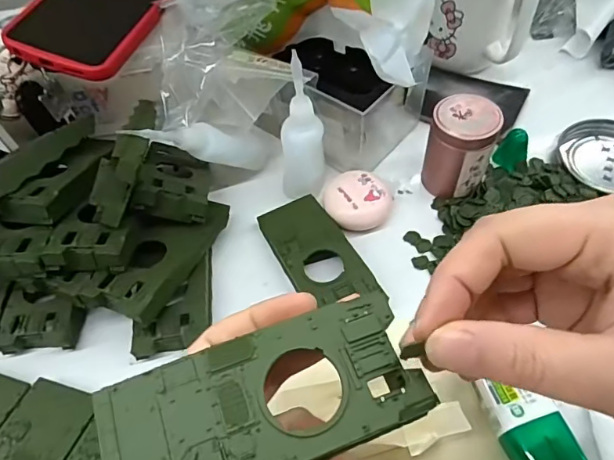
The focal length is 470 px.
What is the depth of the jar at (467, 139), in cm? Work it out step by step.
Opposite edges: (472, 93), (450, 197)
True size ≈ 7.6 cm
Size in the image = √((472 − 450)² + (197 − 93)²) = 106 px
Depth = focal length × true size / size in the image = 470 × 7.6 / 106 = 33.7 cm
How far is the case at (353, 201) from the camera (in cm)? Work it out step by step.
Opposite edges: (321, 200), (393, 200)
True size ≈ 5.2 cm
Size in the image = 393 − 321 = 72 px
Depth = focal length × true size / size in the image = 470 × 5.2 / 72 = 33.9 cm
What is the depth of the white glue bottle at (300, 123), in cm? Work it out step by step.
Opposite edges: (294, 49), (299, 197)
True size ≈ 10.0 cm
Size in the image = √((299 − 294)² + (197 − 49)²) = 148 px
Depth = focal length × true size / size in the image = 470 × 10.0 / 148 = 31.8 cm
